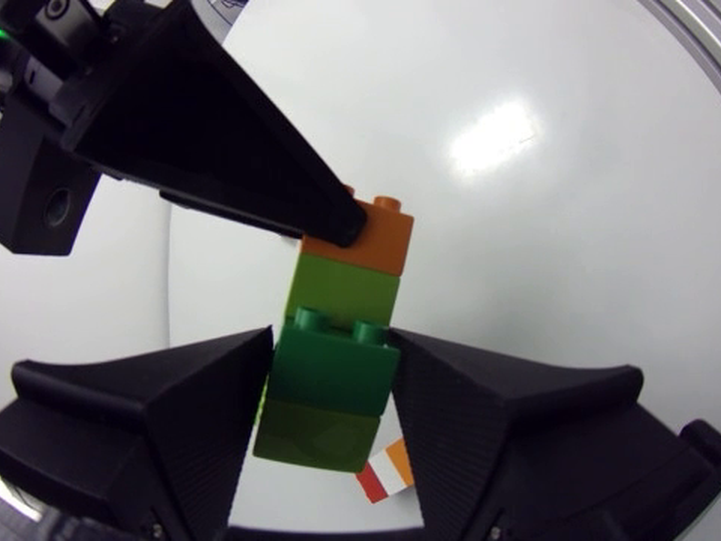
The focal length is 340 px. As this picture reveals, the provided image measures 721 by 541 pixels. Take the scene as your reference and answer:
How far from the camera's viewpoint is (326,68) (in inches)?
13.61

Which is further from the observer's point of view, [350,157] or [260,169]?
[350,157]

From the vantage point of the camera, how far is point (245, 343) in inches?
3.22

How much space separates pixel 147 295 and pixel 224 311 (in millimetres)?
346

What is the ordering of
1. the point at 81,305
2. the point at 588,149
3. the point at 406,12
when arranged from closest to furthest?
the point at 588,149 < the point at 406,12 < the point at 81,305

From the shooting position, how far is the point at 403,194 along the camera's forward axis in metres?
0.26

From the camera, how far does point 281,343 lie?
0.08 meters

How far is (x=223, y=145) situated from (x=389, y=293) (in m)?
0.06

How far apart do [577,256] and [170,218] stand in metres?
0.84

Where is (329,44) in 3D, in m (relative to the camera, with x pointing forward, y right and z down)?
(0.349, -0.031, -0.274)

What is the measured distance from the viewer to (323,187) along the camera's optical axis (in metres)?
0.09

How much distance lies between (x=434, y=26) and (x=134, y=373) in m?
0.32

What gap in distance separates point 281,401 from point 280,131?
7.0 cm

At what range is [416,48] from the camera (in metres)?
0.26

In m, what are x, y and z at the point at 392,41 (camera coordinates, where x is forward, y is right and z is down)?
(0.276, 0.037, -0.220)

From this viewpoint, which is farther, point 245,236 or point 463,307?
point 245,236

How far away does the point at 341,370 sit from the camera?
0.273ft

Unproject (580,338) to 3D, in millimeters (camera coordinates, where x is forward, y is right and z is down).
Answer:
(159, 123, 40)

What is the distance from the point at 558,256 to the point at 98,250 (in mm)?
799

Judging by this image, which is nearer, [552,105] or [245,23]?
[552,105]

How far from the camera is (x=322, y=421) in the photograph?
8.3 cm

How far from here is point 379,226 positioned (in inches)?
3.89

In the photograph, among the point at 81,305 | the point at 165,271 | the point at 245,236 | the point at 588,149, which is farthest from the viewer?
the point at 165,271
